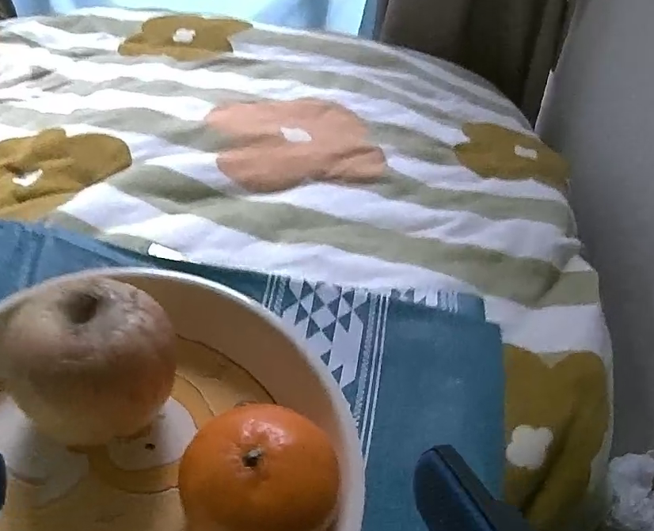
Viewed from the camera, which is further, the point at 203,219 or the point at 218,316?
the point at 203,219

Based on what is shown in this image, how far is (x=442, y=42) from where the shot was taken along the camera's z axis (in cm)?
120.8

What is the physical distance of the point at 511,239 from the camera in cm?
63.4

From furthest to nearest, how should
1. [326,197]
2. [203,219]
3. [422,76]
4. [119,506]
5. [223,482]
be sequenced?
[422,76] > [326,197] > [203,219] > [119,506] > [223,482]

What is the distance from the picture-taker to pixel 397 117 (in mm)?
846

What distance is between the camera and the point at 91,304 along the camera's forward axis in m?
0.173

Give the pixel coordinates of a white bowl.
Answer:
(333, 404)

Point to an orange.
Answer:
[262,479]

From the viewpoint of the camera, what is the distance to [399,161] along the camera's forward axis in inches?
29.69

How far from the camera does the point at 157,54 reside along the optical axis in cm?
91.7

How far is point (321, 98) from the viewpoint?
84.5 cm

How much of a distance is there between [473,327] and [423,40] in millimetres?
1155

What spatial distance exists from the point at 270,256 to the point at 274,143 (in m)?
0.227

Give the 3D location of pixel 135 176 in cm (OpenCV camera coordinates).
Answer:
(-25.5, -12.5, 61.9)

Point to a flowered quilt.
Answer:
[207,143]

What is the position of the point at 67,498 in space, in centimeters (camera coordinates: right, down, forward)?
(-10.6, 10.0, 16.7)

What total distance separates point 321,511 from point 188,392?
0.313ft

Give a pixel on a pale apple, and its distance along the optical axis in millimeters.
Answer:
[92, 361], 153 millimeters

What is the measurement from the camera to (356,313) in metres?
0.273

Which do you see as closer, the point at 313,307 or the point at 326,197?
the point at 313,307

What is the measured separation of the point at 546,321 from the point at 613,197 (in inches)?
19.67
